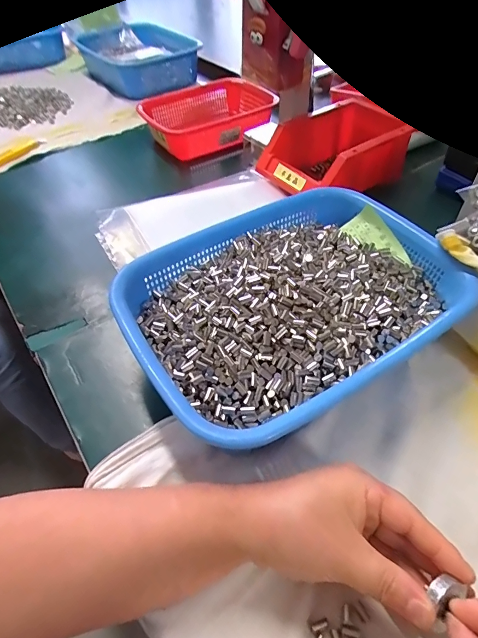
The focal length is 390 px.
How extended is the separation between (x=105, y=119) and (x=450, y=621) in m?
0.832

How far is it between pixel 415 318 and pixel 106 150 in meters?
0.607

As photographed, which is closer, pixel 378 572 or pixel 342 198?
pixel 378 572

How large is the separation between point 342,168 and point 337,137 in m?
0.148

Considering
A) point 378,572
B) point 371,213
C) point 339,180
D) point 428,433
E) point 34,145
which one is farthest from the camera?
point 34,145

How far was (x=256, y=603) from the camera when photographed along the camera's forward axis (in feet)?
0.820

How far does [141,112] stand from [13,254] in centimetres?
31.2

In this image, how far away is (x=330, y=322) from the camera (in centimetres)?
32.2

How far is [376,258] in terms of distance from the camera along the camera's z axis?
1.259 ft

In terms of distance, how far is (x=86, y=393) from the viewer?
35.0 centimetres

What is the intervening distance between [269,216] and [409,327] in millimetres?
180

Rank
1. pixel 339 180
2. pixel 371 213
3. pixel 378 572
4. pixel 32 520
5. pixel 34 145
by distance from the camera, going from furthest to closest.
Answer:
pixel 34 145 > pixel 339 180 > pixel 371 213 > pixel 32 520 > pixel 378 572

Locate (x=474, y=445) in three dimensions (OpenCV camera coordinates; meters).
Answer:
(0.185, 0.099, 0.309)

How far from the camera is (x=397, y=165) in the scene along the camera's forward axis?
0.523 metres

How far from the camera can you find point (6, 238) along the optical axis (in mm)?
505

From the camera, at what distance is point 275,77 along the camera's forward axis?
1.584 feet

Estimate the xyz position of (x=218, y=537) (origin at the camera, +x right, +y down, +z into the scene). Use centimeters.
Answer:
(-1.2, 12.4, 22.3)

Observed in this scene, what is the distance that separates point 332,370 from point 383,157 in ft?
1.096

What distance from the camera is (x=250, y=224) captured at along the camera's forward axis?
0.404 meters

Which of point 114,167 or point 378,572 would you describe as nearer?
point 378,572

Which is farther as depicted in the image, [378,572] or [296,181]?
[296,181]

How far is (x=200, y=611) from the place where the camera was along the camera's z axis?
249 millimetres

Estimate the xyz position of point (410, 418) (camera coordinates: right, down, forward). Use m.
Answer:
(0.142, 0.082, 0.326)
